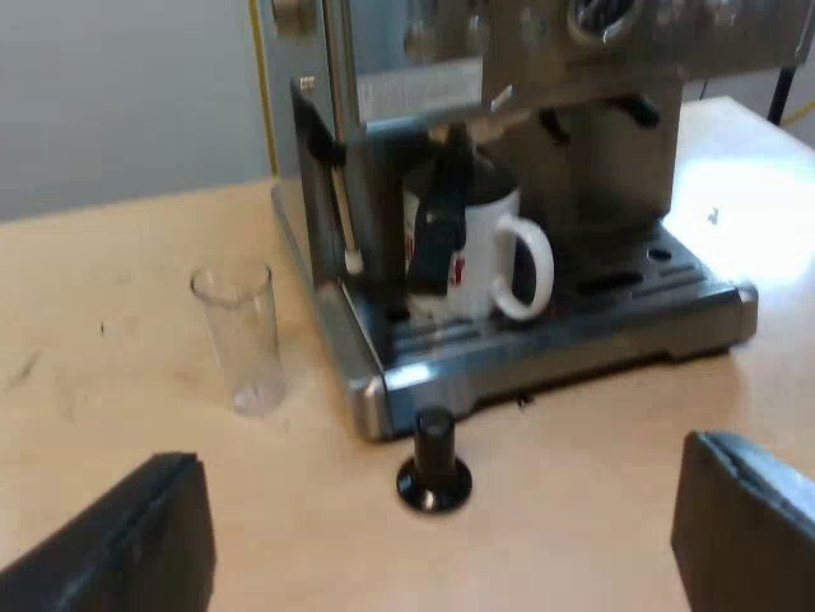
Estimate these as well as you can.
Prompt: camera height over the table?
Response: It's 16.3in up.

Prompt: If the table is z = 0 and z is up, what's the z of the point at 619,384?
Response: It's 0.0in up.

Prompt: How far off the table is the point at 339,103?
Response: It's 9.6in up.

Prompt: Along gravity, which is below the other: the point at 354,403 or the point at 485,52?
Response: The point at 354,403 is lower.

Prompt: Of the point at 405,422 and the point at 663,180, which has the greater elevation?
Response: It's the point at 663,180.

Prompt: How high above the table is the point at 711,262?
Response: It's 2.2in up.

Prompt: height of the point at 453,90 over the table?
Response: It's 9.6in up.

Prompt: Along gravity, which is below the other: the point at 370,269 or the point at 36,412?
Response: It's the point at 36,412.

